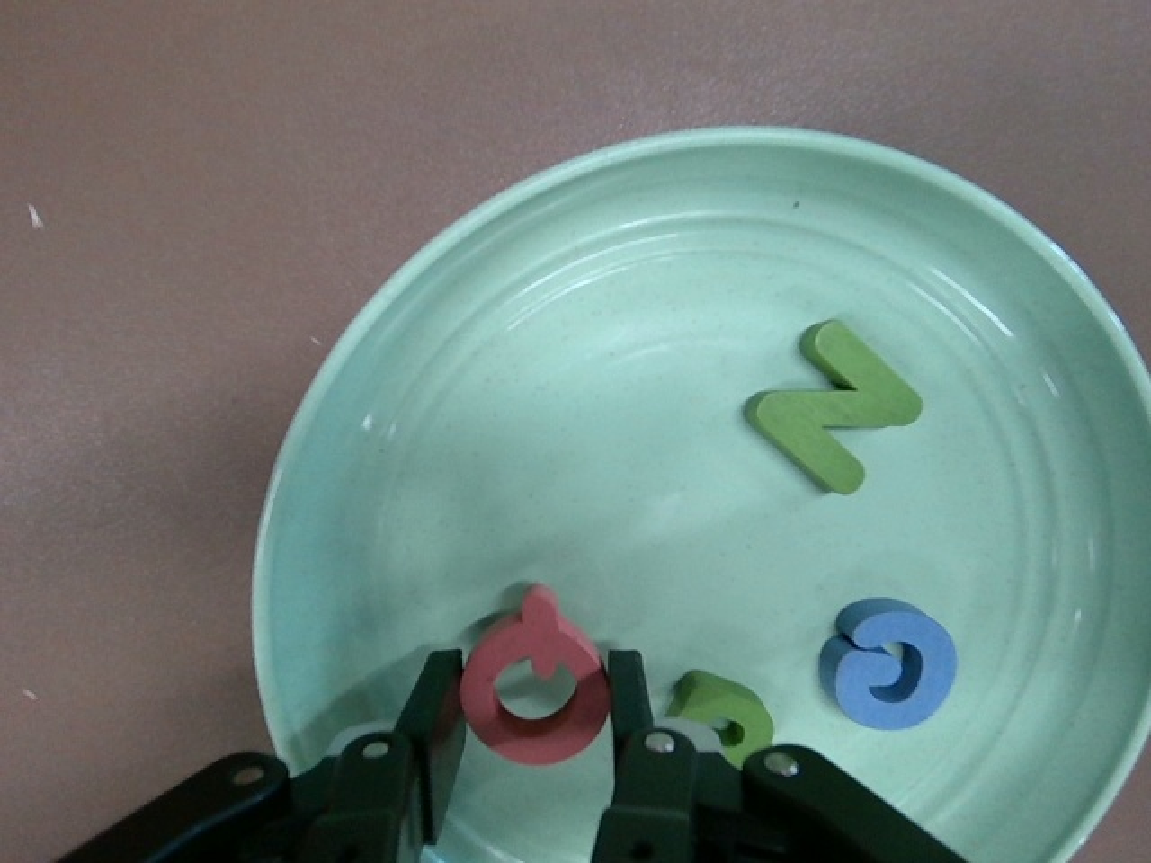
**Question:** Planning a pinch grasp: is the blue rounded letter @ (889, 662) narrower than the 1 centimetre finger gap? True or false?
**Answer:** False

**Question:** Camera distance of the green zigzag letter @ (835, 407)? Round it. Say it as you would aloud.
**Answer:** Sixteen centimetres

